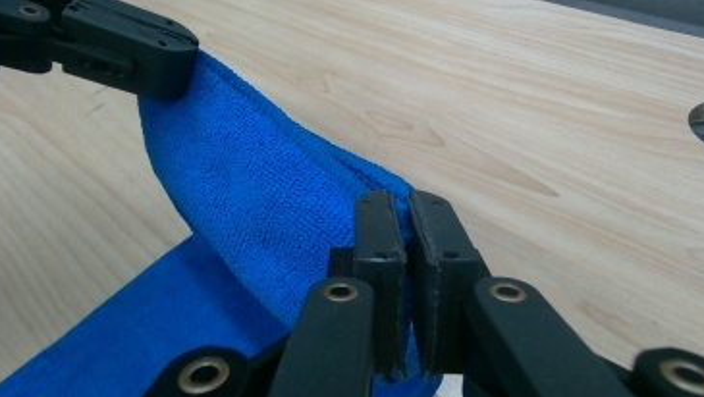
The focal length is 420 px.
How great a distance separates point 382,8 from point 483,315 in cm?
36.1

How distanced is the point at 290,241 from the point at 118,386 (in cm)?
13.8

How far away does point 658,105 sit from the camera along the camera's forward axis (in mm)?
257

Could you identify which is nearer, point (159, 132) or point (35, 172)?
point (159, 132)

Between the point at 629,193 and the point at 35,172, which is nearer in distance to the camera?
the point at 629,193

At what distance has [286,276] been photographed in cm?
11.1

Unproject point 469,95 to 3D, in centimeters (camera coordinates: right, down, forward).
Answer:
(8.1, -7.1, 28.6)

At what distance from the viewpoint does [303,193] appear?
0.114 meters

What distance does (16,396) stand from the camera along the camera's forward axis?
0.192 m

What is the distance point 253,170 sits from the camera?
0.132 m

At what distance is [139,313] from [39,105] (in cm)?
24.4

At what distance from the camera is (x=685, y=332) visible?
0.175m

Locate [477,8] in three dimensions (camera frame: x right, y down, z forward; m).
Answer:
(0.107, -0.162, 0.352)

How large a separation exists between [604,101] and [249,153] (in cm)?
24.0

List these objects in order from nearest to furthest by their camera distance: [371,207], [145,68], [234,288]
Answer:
[371,207]
[145,68]
[234,288]

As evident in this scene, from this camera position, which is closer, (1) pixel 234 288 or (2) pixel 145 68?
(2) pixel 145 68

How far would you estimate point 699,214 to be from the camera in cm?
20.7

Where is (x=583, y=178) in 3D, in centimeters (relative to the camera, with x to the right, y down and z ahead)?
(13.0, -1.1, 23.1)

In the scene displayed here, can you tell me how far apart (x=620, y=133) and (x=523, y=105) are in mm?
59

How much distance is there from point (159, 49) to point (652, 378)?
0.508 feet

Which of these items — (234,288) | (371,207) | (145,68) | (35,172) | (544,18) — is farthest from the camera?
(544,18)

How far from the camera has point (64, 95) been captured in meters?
0.353

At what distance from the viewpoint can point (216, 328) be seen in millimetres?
201
